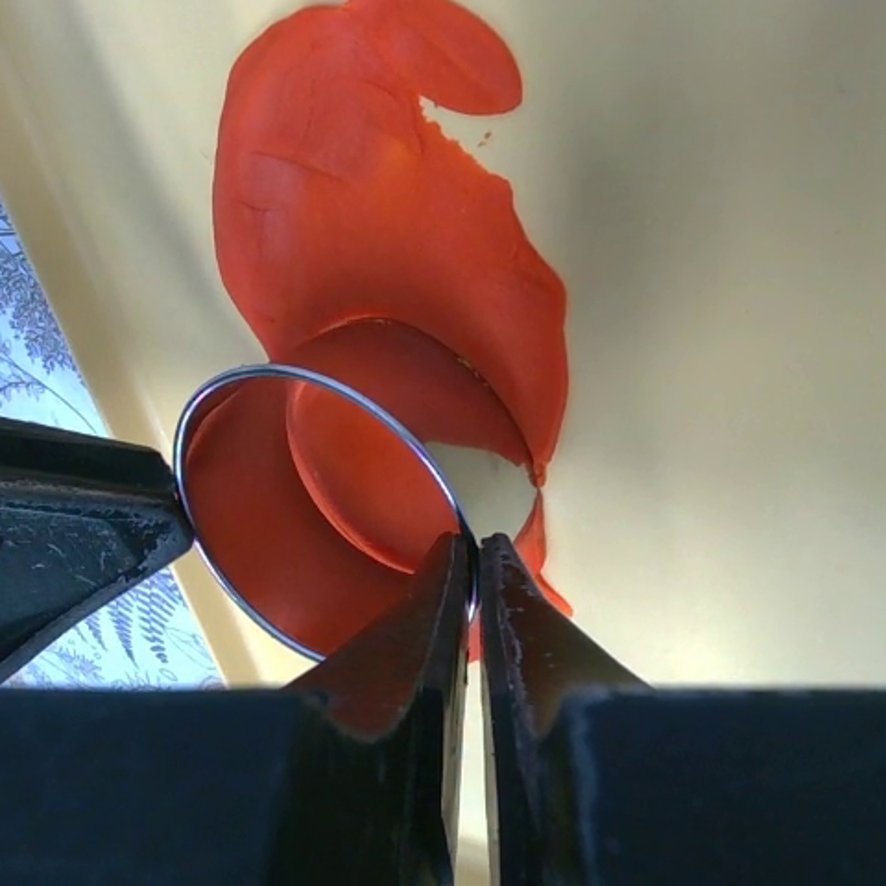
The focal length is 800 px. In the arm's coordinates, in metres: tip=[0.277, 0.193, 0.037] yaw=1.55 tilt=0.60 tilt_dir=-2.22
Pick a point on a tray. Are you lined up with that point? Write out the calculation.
Tray: at (811, 170)
Going straight down, the gripper lands at: (526, 492)
Offset right in the image ≈ 0.043 m
Offset up in the image ≈ 0.066 m
Image right, in the arm's axes = (cos(yaw), sin(yaw)) = (cos(1.55), sin(1.55)) = (0.021, 1.000)
Image up, in the arm's axes = (-sin(yaw), cos(yaw)) = (-1.000, 0.021)
Move = offset right × image right + offset up × image up = 0.043 × (0.021, 1.000) + 0.066 × (-1.000, 0.021) = (-0.065, 0.044) m
Target = tip + move = (0.277, 0.193) + (-0.065, 0.044) = (0.212, 0.237) m
Distance to move = √((-0.065)² + 0.044²) = 0.078 m
Lined up (within 0.02 m)? 0.078 ≥ 0.02, so no
